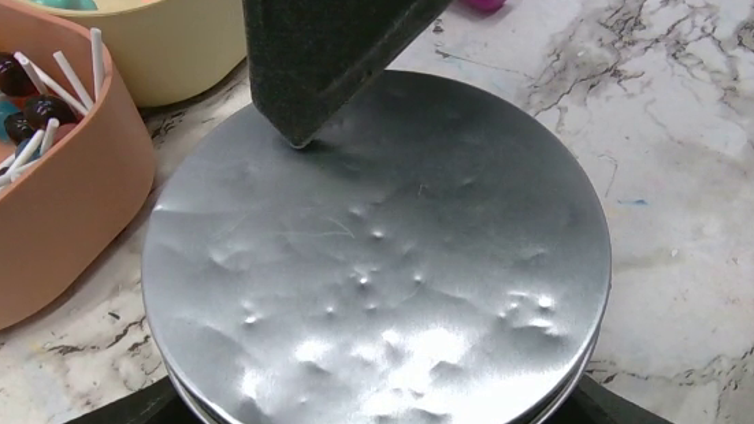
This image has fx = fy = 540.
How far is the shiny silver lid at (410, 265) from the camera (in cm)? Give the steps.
Real size ≈ 7.8 cm
Opposite edges: (153, 330), (603, 218)
Size in pixels = √((603 - 153)² + (330 - 218)²) = 464 px
Distance = focal length · real size / size in pixels = 540 · 7.8 / 464 = 9.1 cm
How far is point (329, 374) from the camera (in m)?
0.08
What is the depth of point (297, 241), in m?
0.09
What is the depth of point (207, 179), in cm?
10.0
